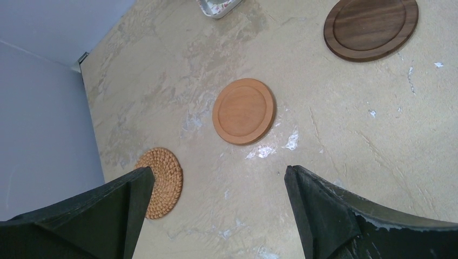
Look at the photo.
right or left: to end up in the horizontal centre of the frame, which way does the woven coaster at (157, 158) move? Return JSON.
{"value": "right"}
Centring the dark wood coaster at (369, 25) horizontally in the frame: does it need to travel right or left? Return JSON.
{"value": "left"}
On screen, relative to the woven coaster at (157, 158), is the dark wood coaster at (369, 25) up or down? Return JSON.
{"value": "up"}
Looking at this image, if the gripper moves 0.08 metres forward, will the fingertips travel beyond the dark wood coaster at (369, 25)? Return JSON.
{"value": false}
